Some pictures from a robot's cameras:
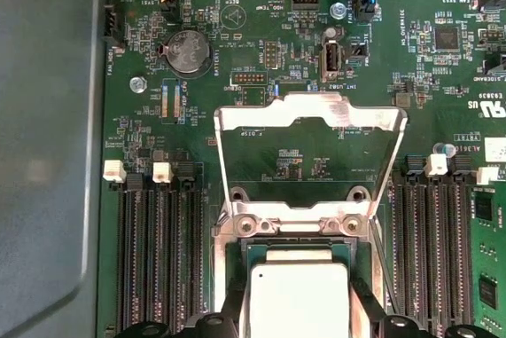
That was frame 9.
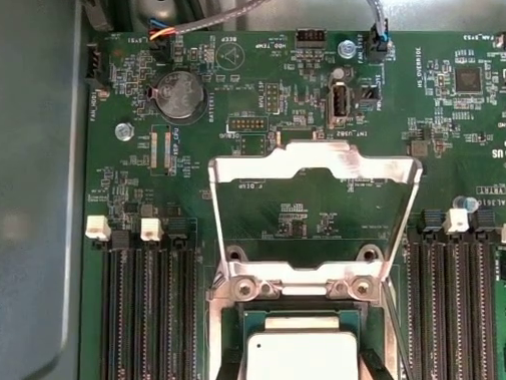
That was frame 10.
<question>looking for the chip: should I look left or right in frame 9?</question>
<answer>right</answer>
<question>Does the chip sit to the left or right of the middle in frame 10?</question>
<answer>right</answer>
